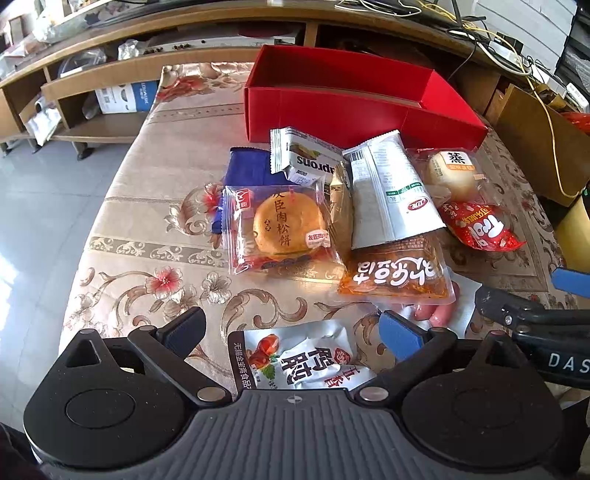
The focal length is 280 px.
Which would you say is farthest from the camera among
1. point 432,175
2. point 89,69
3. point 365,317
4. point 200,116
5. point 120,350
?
point 89,69

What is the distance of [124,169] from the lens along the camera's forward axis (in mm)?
259

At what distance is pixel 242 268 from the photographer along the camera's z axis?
7.92 inches

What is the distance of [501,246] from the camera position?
0.211m

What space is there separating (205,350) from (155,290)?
62mm

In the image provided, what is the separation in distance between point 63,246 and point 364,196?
2.302 feet

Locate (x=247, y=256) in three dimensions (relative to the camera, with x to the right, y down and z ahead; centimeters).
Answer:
(-3.4, 0.6, 19.6)

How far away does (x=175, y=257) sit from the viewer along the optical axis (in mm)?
207

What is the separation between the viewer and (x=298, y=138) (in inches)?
9.40

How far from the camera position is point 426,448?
40 millimetres

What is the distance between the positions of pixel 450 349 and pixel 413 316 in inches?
4.73

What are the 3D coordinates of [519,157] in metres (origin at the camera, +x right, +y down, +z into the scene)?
(0.518, -0.209, 0.451)

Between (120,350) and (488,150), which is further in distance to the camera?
(488,150)

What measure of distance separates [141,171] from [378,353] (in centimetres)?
28.6

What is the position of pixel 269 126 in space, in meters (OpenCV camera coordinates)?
(-0.026, -0.130, 0.272)

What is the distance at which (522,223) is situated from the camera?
264 millimetres

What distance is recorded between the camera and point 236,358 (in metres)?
0.159

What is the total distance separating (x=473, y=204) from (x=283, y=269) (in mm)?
209

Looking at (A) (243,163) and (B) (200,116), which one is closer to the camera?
(A) (243,163)

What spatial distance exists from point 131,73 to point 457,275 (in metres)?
0.637

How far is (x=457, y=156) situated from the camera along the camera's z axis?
0.812 ft

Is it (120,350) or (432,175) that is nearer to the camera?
(120,350)

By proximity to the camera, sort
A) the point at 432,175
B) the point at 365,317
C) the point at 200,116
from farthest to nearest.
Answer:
the point at 200,116
the point at 432,175
the point at 365,317
